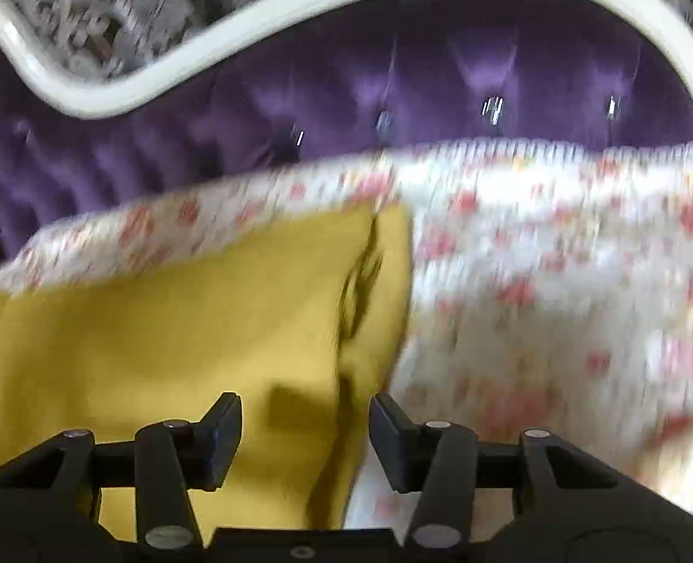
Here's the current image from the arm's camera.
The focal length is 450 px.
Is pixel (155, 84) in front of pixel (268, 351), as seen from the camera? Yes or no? no
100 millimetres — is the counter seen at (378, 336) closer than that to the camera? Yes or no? no counter in this image
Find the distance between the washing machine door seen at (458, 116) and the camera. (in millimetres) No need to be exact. not found
